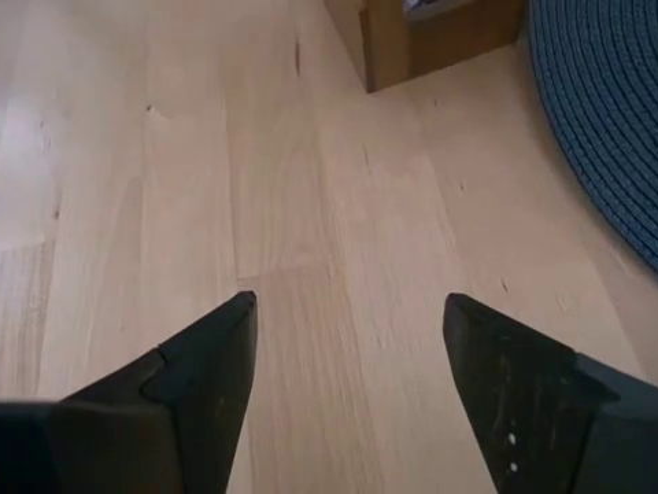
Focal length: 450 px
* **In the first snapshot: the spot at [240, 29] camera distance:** 0.26m.
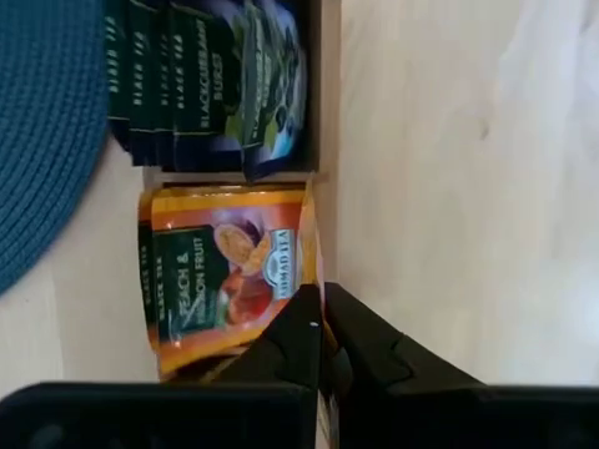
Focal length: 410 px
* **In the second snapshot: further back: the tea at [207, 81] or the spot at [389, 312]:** The spot at [389, 312].
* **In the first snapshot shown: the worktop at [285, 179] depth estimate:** 0.21m.
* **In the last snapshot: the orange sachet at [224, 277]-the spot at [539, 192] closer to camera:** The orange sachet at [224, 277].
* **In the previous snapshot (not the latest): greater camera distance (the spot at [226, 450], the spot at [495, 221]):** The spot at [495, 221].
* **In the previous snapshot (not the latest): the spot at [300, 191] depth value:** 0.21m.
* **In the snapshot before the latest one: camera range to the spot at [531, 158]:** 0.20m.
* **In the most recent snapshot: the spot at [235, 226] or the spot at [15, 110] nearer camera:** The spot at [235, 226].
